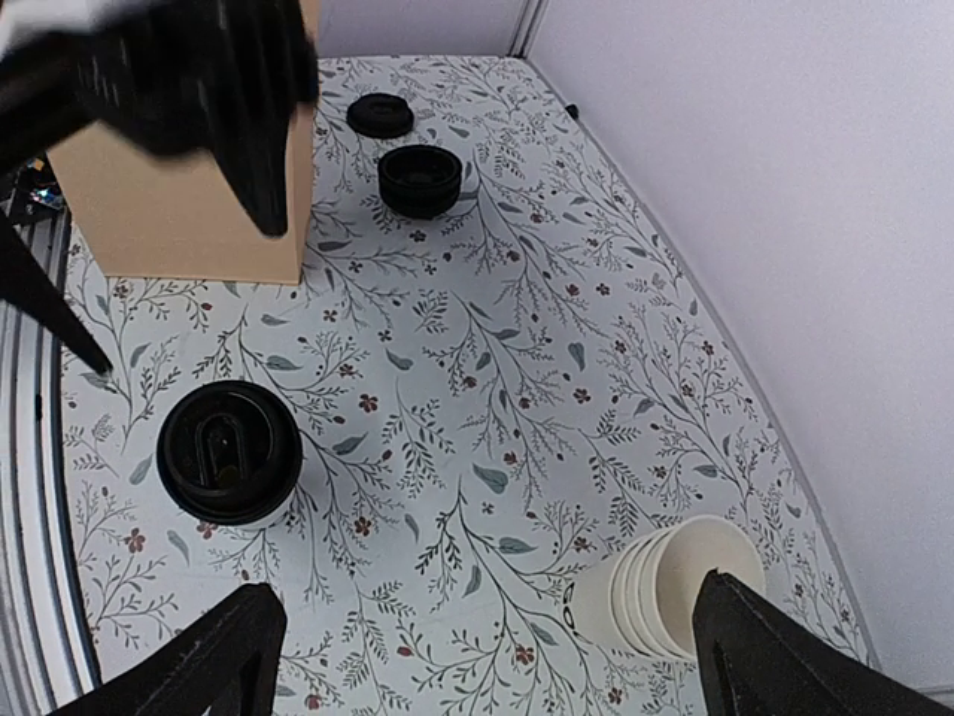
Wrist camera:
What is the current distance between the fingertips and the black lid at (x=230, y=440)? Answer in a sentence. The Euclidean distance from the gripper fingertips to the black lid at (x=230, y=440) is 0.219 m.
